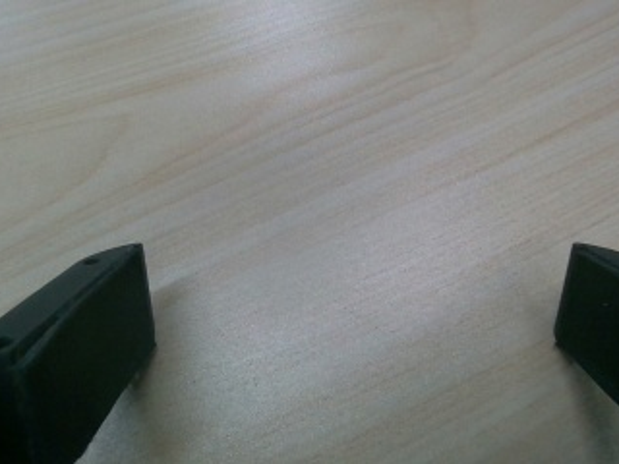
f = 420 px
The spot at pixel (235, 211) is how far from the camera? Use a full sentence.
From the lens, the spot at pixel (235, 211) is about 144 millimetres away.
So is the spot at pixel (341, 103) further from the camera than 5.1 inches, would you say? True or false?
True
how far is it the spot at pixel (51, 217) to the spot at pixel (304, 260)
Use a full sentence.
The spot at pixel (51, 217) and the spot at pixel (304, 260) are 89 millimetres apart.
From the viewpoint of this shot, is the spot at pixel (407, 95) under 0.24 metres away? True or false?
True
